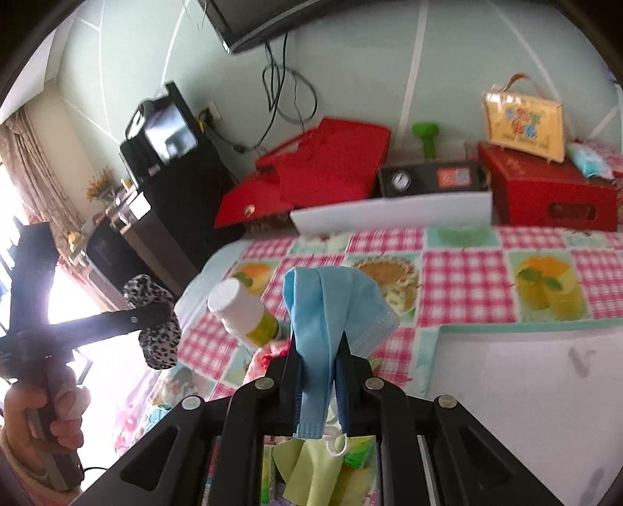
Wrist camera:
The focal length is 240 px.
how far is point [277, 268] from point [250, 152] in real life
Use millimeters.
568 mm

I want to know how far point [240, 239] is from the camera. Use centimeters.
80.9 cm

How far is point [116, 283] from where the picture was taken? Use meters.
0.535 m

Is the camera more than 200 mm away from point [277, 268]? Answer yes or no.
yes

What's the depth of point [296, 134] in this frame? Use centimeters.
66.0 cm

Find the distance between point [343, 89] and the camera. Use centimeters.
51.2 cm

